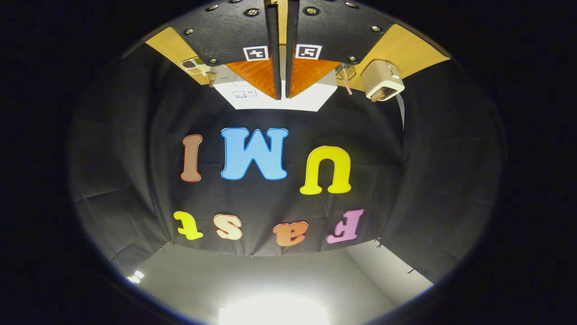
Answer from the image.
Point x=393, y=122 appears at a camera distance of seven hundred eighty-seven millimetres.
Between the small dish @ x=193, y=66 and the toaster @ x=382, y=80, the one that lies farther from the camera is the small dish.
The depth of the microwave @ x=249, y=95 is four hundred ninety-nine millimetres.
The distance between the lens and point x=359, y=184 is eight hundred sixteen millimetres.
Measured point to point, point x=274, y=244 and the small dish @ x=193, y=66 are one thousand two hundred ninety-two millimetres apart.
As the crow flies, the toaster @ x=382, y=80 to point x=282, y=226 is one thousand six millimetres.
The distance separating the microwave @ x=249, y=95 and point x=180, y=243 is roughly one thousand three hundred ten millimetres.
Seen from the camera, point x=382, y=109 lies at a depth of seven hundred seventy-eight millimetres.
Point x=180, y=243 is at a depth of seven hundred fifty-eight millimetres.
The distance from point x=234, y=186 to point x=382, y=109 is one thousand sixty-four millimetres.
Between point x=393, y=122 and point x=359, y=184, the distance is five hundred forty-six millimetres.
